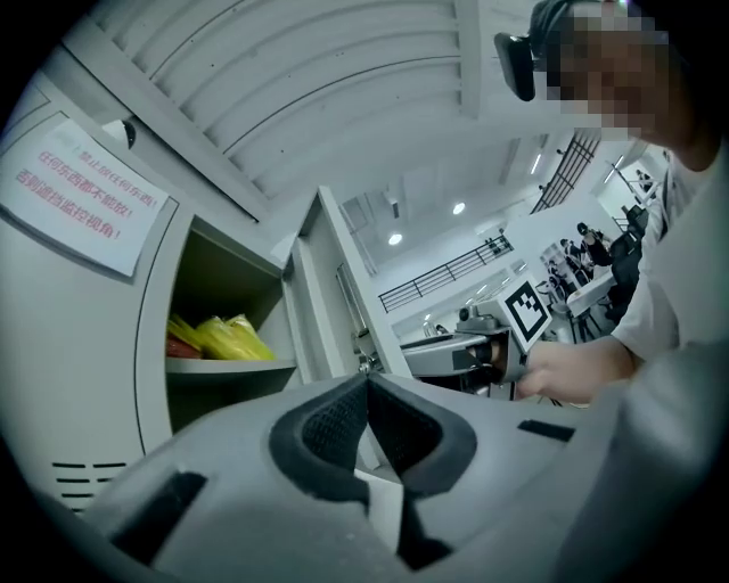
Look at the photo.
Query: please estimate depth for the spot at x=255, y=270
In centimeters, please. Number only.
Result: 36.8
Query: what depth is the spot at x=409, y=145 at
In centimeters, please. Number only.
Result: 99.4
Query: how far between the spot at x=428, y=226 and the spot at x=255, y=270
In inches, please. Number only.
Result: 256.6
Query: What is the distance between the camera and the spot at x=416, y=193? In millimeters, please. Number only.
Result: 4492
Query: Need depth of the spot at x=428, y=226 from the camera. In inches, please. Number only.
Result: 230.8
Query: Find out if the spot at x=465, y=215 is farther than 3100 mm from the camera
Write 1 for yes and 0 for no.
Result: 1
